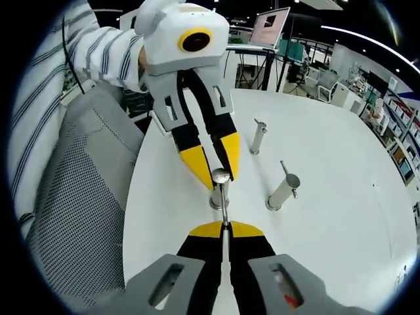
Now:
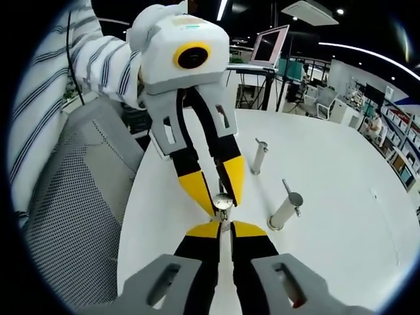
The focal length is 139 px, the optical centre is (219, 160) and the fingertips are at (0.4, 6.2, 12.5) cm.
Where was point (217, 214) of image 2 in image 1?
[215, 188]
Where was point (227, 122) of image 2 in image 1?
[223, 102]
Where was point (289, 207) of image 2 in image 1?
[287, 188]
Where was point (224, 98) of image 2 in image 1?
[222, 79]
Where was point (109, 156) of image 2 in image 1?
[110, 140]
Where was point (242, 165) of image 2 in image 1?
[238, 142]
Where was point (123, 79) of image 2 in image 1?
[123, 65]
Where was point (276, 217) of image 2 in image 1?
[274, 198]
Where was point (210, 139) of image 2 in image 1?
[207, 117]
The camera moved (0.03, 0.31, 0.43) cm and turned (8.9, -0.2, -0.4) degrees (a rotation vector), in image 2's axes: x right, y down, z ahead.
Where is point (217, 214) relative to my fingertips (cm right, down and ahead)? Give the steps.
Same point in image 1: (215, 188)
Lens distortion: small
With the camera's turn undone = (215, 188) rotated by (-8.9, 0.2, 0.4) degrees = (215, 211)
Shift in y = 211 - 214 = -3 px, too small to triangulate
Estimated depth: about 15.6 cm
Right of the camera: about -0.2 cm
Down from the camera: about 6.4 cm
Offset = (right, down, depth) - fingertips = (-0.2, 6.4, 15.6) - (0.4, 6.2, 12.5) = (-0.6, 0.2, 3.1) cm
If I closed now, would that point be between the fingertips? no
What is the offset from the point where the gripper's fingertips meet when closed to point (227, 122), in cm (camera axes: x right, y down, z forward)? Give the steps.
Same point in image 1: (223, 102)
Lens distortion: small
With the camera's turn undone = (223, 102) rotated by (-8.9, 0.2, 0.4) degrees = (224, 126)
Shift in y = 126 - 122 = 4 px, too small to triangulate
Estimated depth: about 13.3 cm
Right of the camera: about 0.8 cm
Down from the camera: about -3.8 cm
Offset = (right, down, depth) - fingertips = (0.8, -3.8, 13.3) - (0.4, 6.2, 12.5) = (0.4, -10.0, 0.8) cm
If I closed now, would that point be between the fingertips? no
